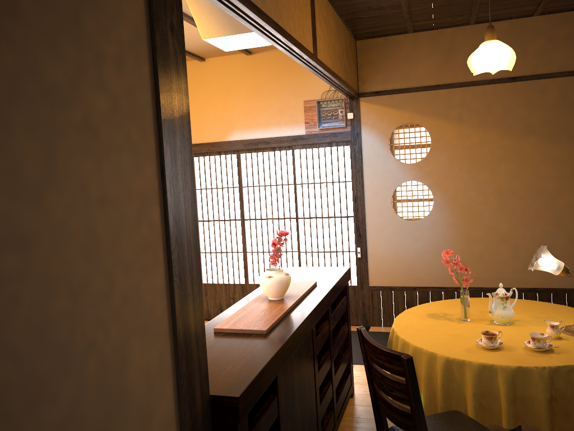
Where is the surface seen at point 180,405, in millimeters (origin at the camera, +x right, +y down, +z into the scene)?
(-327, 626, 1523)

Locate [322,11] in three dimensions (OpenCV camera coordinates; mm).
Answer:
(265, -1409, 3697)

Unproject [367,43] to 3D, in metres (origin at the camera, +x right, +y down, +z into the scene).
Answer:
(0.83, -1.63, 5.15)

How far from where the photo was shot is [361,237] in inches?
209

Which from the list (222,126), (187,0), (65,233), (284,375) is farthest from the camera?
(222,126)

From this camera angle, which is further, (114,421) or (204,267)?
(204,267)

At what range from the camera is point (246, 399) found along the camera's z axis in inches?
68.3

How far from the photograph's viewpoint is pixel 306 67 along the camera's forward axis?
138 inches

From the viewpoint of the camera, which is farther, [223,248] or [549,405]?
[223,248]

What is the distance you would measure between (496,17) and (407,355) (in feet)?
12.7

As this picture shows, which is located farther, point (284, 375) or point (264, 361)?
point (284, 375)

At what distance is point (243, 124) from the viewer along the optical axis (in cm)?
562

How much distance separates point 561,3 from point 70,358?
4839mm

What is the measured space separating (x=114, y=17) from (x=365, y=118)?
414 cm

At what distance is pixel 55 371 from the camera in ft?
3.46

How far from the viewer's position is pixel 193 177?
64.7 inches

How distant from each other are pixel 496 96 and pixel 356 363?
113 inches

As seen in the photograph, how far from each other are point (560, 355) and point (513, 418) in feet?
1.38

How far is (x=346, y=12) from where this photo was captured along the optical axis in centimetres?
425

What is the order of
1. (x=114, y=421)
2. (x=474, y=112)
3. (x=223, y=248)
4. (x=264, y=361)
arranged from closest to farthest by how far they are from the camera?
(x=114, y=421), (x=264, y=361), (x=474, y=112), (x=223, y=248)

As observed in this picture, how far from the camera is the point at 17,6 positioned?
100 centimetres

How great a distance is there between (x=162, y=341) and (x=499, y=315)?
2.32m

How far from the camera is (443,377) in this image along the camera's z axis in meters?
2.62
